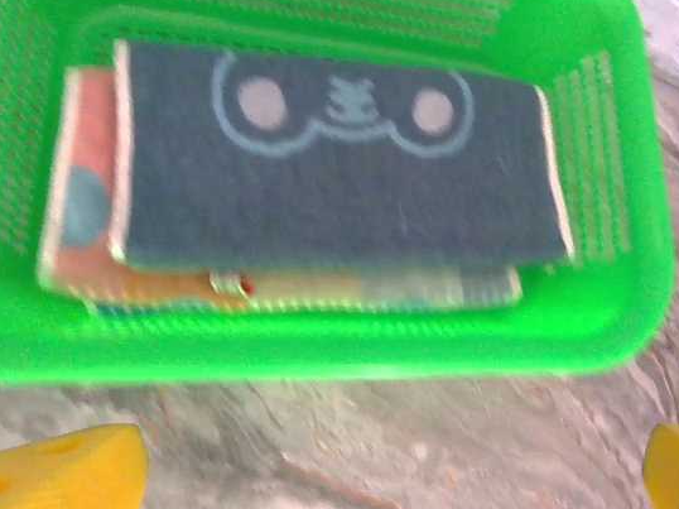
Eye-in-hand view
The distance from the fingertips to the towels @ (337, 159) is 213 millimeters.
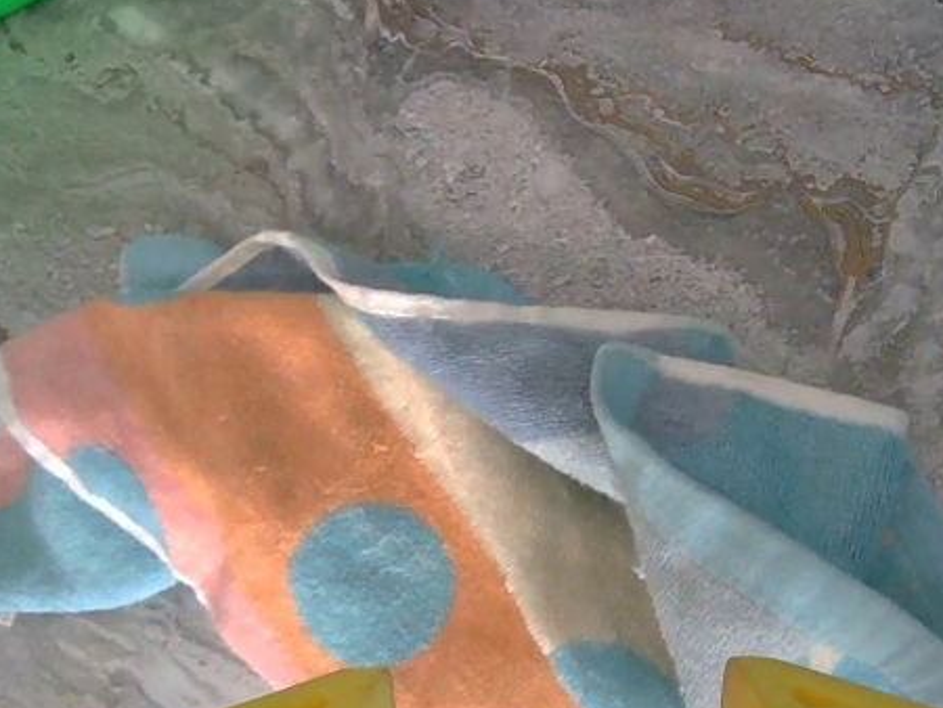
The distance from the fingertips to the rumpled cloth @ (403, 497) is 138 millimeters.
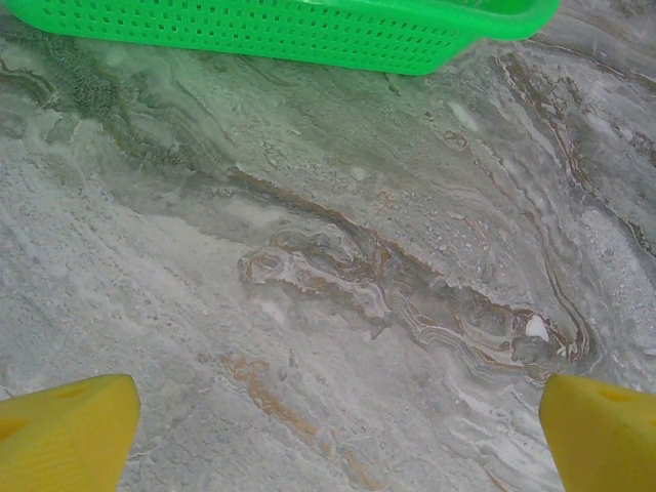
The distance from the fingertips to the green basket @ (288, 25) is 222 millimeters.
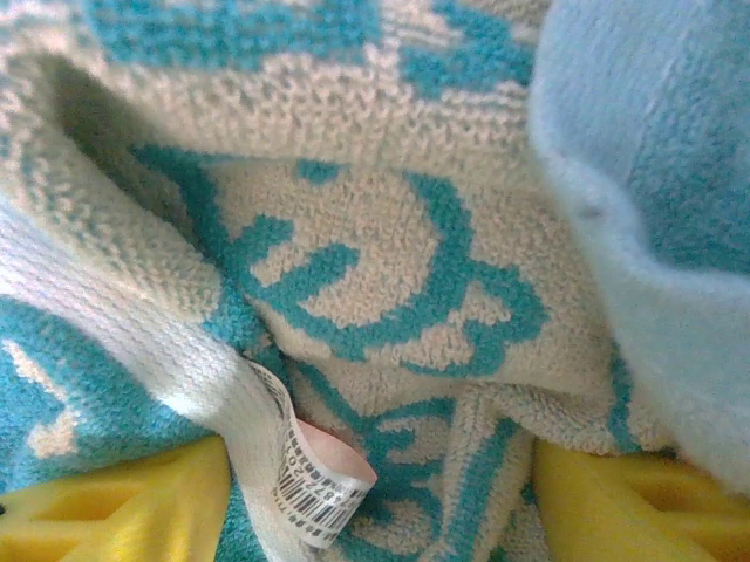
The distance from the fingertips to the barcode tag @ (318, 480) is 16 millimeters.
